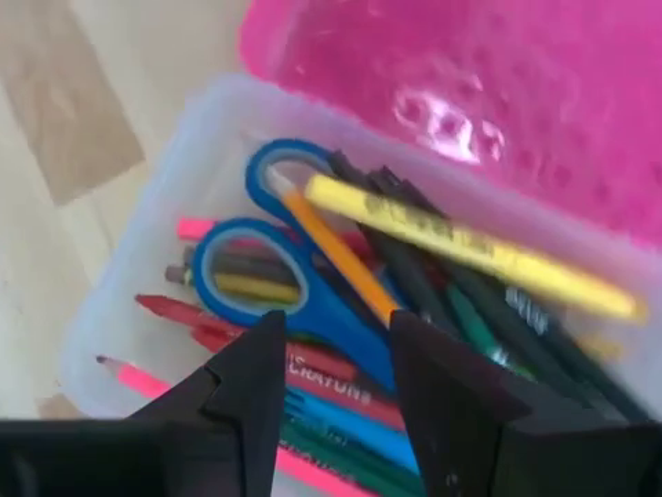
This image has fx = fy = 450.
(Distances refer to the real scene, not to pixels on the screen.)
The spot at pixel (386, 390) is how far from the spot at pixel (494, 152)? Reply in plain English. I get 11.0 centimetres.
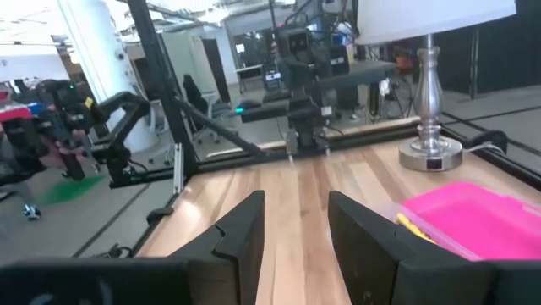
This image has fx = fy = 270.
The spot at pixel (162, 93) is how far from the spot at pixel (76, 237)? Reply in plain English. I get 234.4 centimetres.
